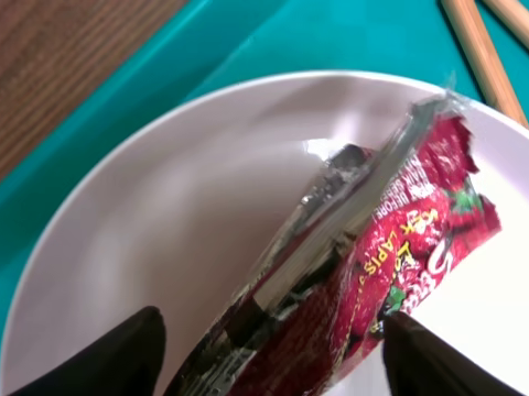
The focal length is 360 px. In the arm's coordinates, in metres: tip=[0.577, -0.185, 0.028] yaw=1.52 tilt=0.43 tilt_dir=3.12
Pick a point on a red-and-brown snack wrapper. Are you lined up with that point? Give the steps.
Red-and-brown snack wrapper: at (348, 273)
Where the gripper would land: (271, 325)
Error right in the image ≈ 0.017 m
Error up in the image ≈ 0.017 m
Image right, in the arm's axes = (cos(yaw), sin(yaw)) = (cos(1.52), sin(1.52)) = (0.051, 0.999)
Image up, in the arm's axes = (-sin(yaw), cos(yaw)) = (-0.999, 0.051)
Move = error right × image right + error up × image up = 0.017 × (0.051, 0.999) + 0.017 × (-0.999, 0.051) = (-0.016, 0.018) m
New position = tip + move = (0.577, -0.185) + (-0.016, 0.018) = (0.561, -0.167) m
Distance to move = √((-0.016)² + 0.018²) = 0.024 m
Lined up (within 0.02 m)? 0.024 ≥ 0.02, so no
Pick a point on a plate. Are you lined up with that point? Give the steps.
Plate: at (165, 223)
Where the gripper would land: (271, 325)
Error right in the image ≈ -0.034 m
Error up in the image ≈ 0.024 m
Image right, in the arm's axes = (cos(yaw), sin(yaw)) = (cos(1.52), sin(1.52)) = (0.051, 0.999)
Image up, in the arm's axes = (-sin(yaw), cos(yaw)) = (-0.999, 0.051)
Move = error right × image right + error up × image up = -0.034 × (0.051, 0.999) + 0.024 × (-0.999, 0.051) = (-0.026, -0.033) m
New position = tip + move = (0.577, -0.185) + (-0.026, -0.033) = (0.551, -0.218) m
Distance to move = √((-0.026)² + (-0.033)²) = 0.042 m
Lined up (within 0.02 m)? 0.042 ≥ 0.02, so no
